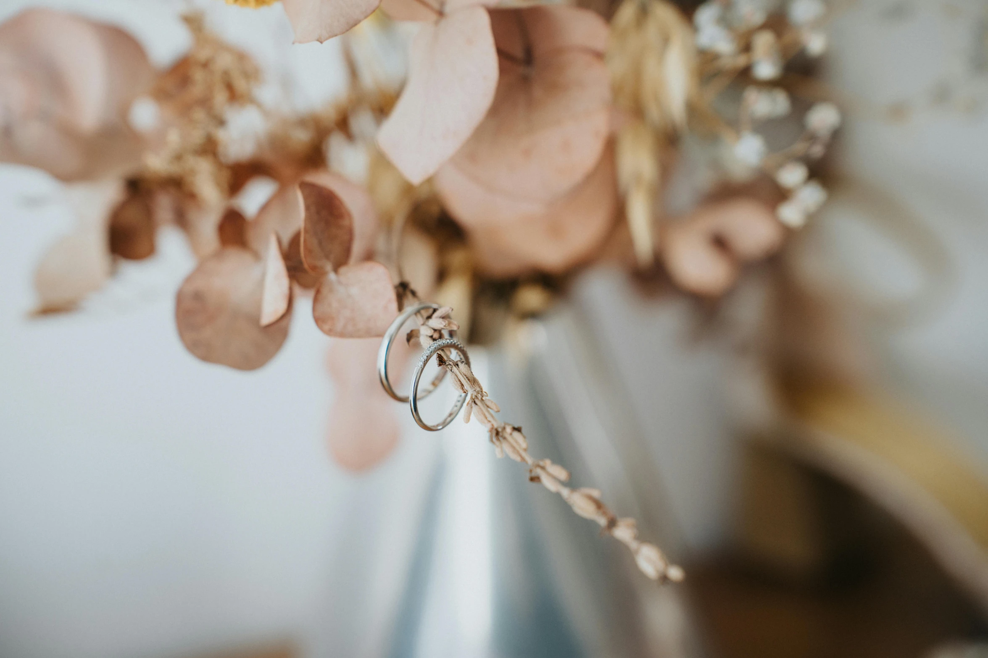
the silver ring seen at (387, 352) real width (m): 0.020
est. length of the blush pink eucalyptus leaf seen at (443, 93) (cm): 4.1
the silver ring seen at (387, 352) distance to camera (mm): 135
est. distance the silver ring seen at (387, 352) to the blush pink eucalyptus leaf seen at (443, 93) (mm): 59
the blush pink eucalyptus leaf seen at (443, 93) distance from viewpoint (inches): 5.7
